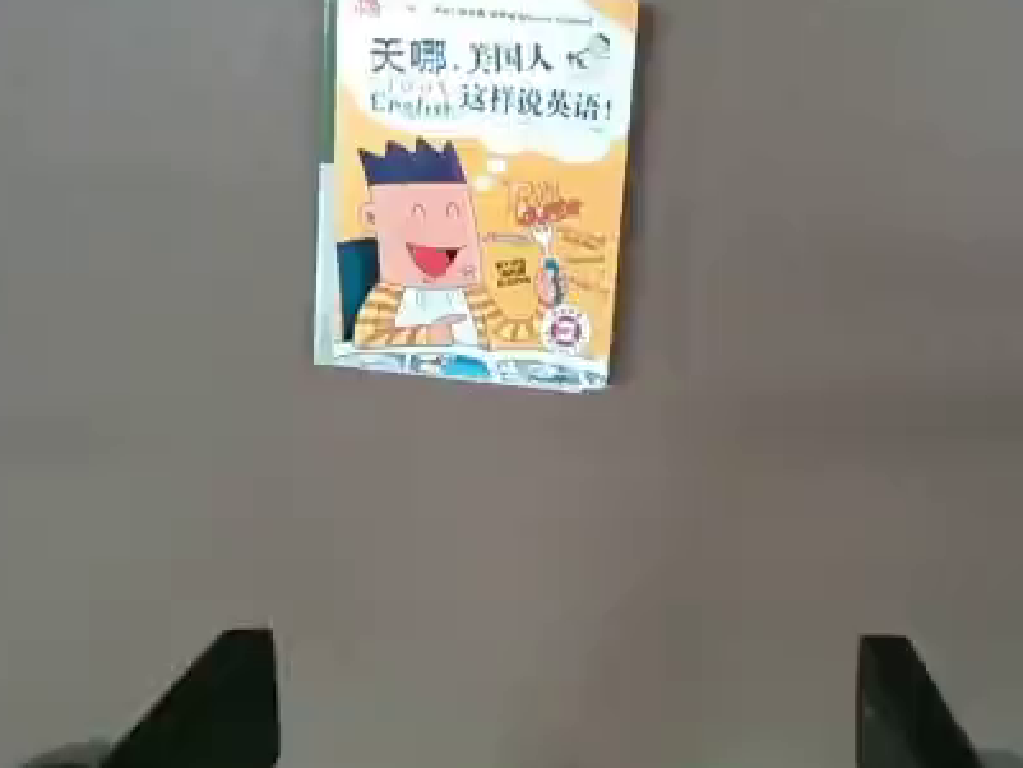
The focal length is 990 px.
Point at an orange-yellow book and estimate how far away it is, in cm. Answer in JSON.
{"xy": [475, 179], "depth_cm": 59.5}
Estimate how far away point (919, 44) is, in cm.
59.5
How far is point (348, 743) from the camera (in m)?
0.715
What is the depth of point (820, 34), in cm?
59.6
